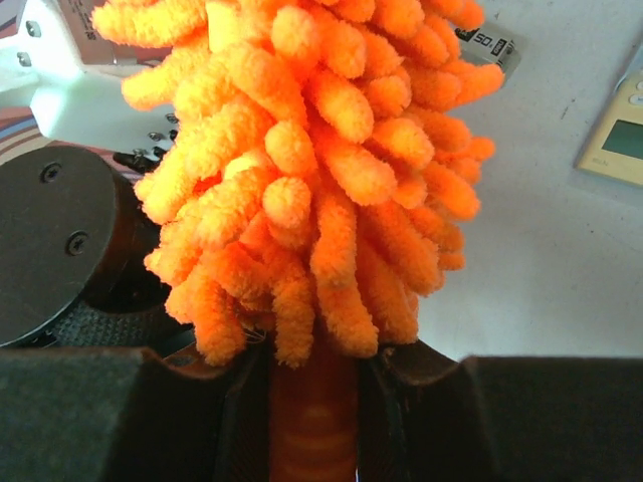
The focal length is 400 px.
Prompt: Checking: how far is the spot at (267, 130) from my camera right now? Round it. Tell me briefly.
Response: About 8 cm.

Prompt: Checking: how far is the spot at (38, 94) from my camera right now? Round it. Tell me briefly.
Response: About 16 cm.

Prompt: Checking: how far is the spot at (106, 88) from my camera right now? Round it. Tell me briefly.
Response: About 16 cm.

Prompt: Checking: how far is the spot at (543, 250) from my camera right now? Round it. Tell me briefly.
Response: About 29 cm.

Prompt: Checking: how far is the spot at (75, 240) from my camera right now? Round it. Tell me briefly.
Response: About 10 cm.

Prompt: Checking: how far is the spot at (239, 219) from my camera right now? Round it. Tell me briefly.
Response: About 8 cm.

Prompt: What's the depth of the spot at (250, 332) in this frame? Round it. Tell me briefly.
Response: Looks like 9 cm.

Prompt: Determine the distance from the spot at (106, 88) to the spot at (38, 94). Round it. Tell me briefly.
Response: Close to 3 cm.

